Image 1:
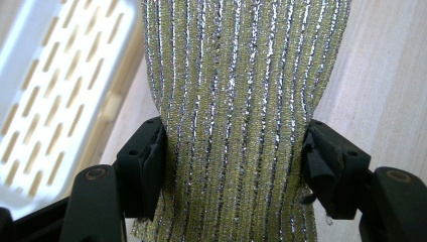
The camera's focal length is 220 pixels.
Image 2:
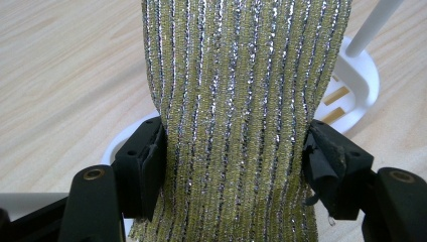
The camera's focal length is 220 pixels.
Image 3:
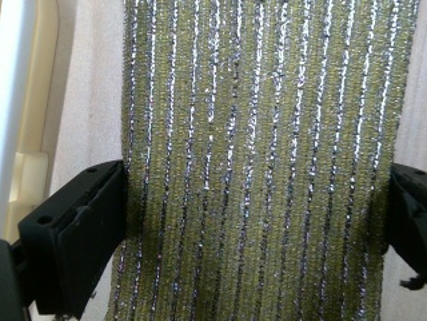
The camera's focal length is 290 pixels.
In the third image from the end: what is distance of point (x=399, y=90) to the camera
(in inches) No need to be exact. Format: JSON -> {"value_in": 5}
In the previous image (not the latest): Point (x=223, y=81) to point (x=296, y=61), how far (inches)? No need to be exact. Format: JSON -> {"value_in": 1}
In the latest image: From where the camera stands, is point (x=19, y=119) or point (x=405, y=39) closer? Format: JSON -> {"value": "point (x=405, y=39)"}
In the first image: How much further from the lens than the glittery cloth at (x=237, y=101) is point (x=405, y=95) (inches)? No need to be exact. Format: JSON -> {"value_in": 2}
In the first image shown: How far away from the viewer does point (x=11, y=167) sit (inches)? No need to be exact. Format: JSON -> {"value_in": 5}
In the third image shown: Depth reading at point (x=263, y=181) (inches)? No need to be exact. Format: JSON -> {"value_in": 3}
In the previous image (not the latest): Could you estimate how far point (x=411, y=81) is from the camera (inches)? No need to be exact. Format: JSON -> {"value_in": 6}
